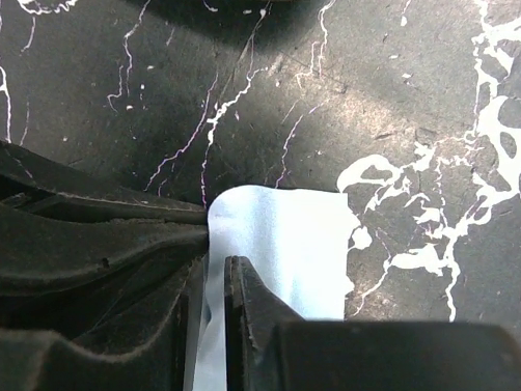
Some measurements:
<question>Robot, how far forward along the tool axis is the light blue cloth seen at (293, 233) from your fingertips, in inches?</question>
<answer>0.4 in</answer>
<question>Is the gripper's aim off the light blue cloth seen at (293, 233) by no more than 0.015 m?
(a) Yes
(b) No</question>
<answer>(b) No</answer>
